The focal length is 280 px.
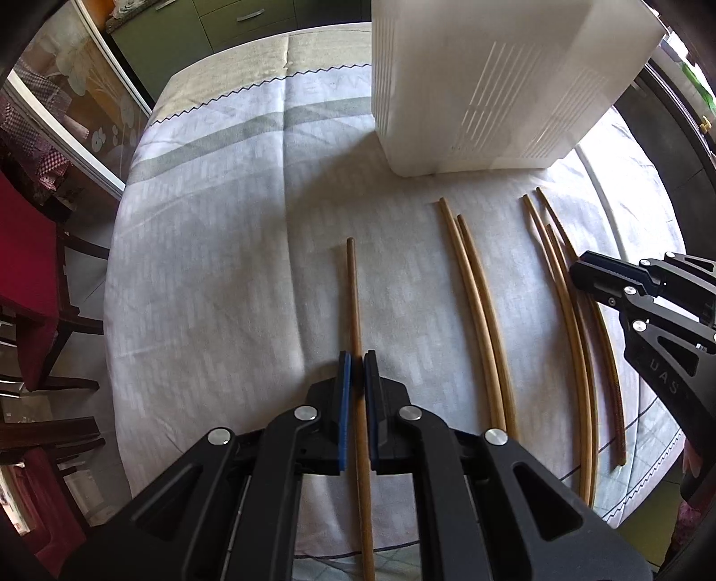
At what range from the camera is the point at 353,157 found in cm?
15.6

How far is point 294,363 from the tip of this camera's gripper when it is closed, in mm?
30

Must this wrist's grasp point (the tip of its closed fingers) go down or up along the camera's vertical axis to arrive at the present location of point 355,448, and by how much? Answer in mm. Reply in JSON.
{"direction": "down", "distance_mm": 43}

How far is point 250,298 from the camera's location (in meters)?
0.138

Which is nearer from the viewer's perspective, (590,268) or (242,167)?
(590,268)

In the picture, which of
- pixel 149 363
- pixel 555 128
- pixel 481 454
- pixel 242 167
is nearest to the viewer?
pixel 481 454

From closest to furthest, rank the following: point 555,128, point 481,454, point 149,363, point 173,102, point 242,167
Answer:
point 481,454
point 555,128
point 149,363
point 242,167
point 173,102

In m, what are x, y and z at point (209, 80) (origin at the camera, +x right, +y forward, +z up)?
(-0.149, 0.186, 0.216)

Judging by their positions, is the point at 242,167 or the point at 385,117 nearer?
the point at 385,117

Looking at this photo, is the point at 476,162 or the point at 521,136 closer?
the point at 521,136

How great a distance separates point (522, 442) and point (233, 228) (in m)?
0.209

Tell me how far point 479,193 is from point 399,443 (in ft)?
0.478

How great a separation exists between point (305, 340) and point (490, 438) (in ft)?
0.313

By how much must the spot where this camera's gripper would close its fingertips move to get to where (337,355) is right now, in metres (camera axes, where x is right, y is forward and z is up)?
(-0.009, 0.001, 0.005)

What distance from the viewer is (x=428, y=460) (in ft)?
0.195

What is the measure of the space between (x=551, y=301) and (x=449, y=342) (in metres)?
0.073

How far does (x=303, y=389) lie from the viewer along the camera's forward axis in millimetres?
128

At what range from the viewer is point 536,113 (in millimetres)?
95

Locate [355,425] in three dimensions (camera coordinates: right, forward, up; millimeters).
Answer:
(0, 124, -65)

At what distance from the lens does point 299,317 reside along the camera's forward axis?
0.446ft

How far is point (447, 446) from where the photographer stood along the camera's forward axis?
0.064 meters

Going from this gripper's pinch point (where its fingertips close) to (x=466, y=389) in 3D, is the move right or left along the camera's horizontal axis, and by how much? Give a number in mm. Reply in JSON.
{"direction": "right", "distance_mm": 57}

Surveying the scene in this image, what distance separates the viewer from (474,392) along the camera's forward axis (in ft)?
0.415

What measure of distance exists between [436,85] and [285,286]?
0.119 metres

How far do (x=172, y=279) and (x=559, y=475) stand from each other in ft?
0.904

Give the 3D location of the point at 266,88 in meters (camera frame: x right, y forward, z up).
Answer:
(-0.075, 0.176, 0.173)

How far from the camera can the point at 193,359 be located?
0.431 feet
